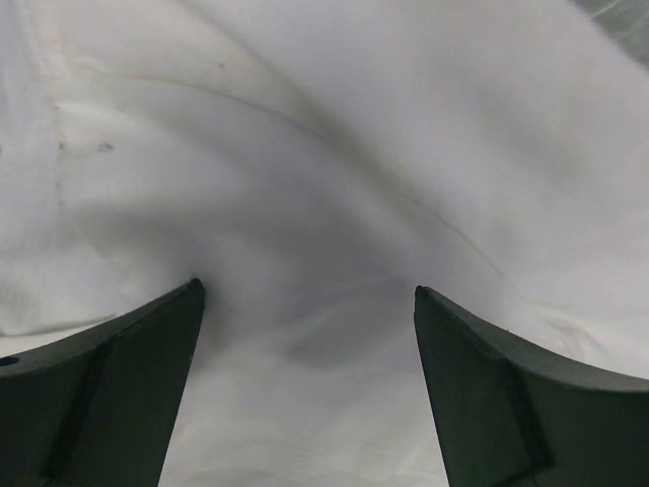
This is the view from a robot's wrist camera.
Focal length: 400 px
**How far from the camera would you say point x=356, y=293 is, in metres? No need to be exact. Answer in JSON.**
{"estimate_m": 0.16}

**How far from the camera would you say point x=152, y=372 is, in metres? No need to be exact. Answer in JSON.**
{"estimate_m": 0.11}

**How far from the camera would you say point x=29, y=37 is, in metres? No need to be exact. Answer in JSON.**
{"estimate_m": 0.11}

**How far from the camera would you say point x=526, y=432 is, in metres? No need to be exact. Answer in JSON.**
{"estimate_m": 0.07}

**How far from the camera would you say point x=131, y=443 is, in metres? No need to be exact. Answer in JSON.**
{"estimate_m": 0.10}

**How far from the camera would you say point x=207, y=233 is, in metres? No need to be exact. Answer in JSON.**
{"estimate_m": 0.14}

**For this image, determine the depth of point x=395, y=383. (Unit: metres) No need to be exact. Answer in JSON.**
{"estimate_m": 0.19}

